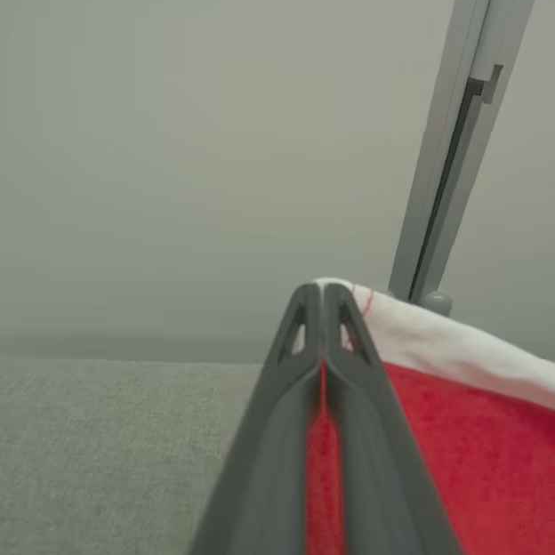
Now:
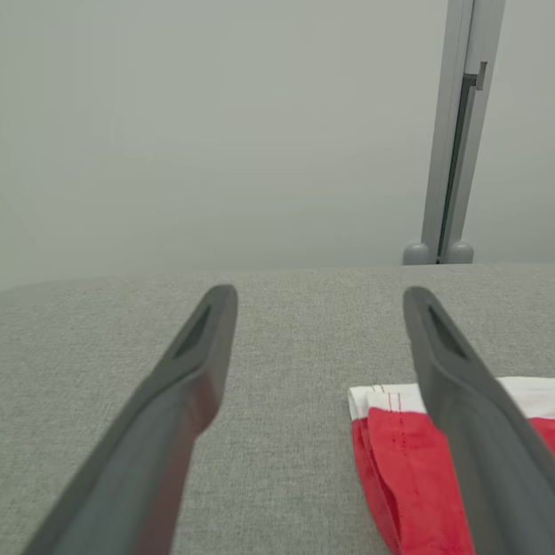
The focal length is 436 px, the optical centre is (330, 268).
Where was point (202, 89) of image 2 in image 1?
[94, 55]
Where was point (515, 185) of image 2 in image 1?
[514, 227]
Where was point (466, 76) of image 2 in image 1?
[471, 82]
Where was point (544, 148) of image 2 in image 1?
out of view
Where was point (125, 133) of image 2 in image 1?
out of view
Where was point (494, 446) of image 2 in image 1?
on the gripper
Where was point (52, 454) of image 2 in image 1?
out of view
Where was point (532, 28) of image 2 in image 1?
out of view
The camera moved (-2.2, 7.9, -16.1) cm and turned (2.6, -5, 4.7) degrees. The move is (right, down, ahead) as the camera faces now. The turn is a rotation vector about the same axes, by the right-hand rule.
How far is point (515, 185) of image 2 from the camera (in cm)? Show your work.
Same point in image 1: (514, 227)
Lens distortion: small
With the camera's turn undone = (514, 227) rotated by (-2.6, 5, -4.7) degrees = (556, 229)
Parallax in y = 229 - 185 = 44 px
Pixels from centre = 229 - 268 = -39 px
Depth = (focal length · move down - pixels from centre · move ahead) / parallax = (436 · 7.9 - (-39) · (-16.1)) / 44 = (3444.4 - 627.9) / 44 = 2816.5 / 44 = 64.0 cm
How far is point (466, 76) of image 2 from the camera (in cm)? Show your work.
Same point in image 1: (471, 82)
Lens distortion: small
With the camera's turn undone = (471, 82) rotated by (-2.6, 5, -4.7) degrees = (496, 87)
Parallax in x = 496 - 466 = 30 px
Pixels from centre = 496 - 330 = 166 px
Depth = (focal length · move right - pixels from centre · move ahead) / parallax = (436 · (-2.2) - 166 · (-16.1)) / 30 = (-959.2 - (-2672.6)) / 30 = 1713.4 / 30 = 57.1 cm
